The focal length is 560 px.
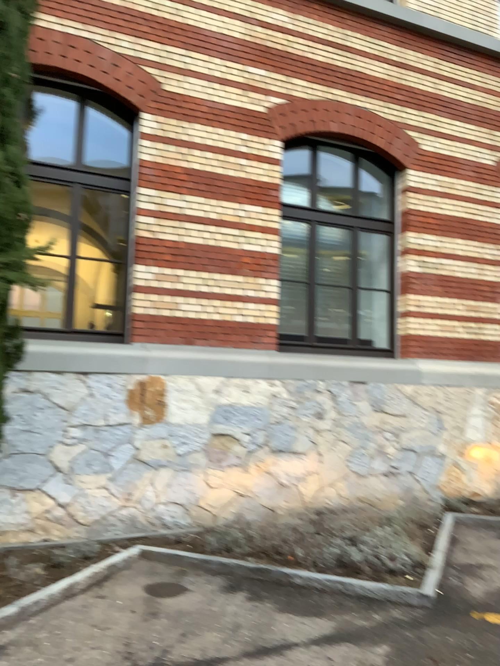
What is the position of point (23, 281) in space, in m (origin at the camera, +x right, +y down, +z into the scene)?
(-1.45, -0.29, 3.58)

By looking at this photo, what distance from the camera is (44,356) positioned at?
497cm

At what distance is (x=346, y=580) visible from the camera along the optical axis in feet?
12.8

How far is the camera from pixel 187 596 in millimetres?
3791

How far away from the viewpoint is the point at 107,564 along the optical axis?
4242 mm

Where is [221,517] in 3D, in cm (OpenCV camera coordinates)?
(-24, 167, 483)

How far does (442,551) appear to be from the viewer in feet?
14.2

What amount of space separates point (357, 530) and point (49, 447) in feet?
8.95

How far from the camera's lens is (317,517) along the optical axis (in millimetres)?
4711

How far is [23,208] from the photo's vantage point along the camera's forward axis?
366cm

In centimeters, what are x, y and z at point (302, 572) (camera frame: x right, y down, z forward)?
(38, 177, 399)

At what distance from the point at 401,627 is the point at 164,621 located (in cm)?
141

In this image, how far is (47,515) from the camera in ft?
15.7

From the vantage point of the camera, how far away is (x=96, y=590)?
3.87 metres
